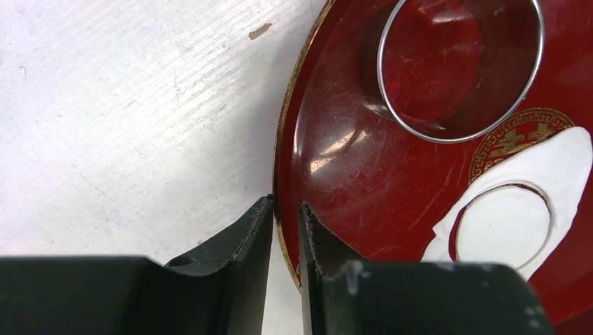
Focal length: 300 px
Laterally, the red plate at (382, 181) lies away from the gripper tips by 2.1 in to the right.
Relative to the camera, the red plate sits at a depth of 6.8 in.
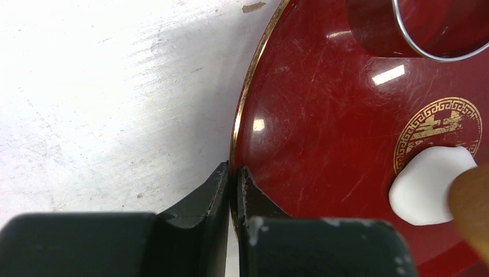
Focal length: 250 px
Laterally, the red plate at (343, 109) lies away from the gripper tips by 2.6 in to the right.
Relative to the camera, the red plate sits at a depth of 6.0 in.
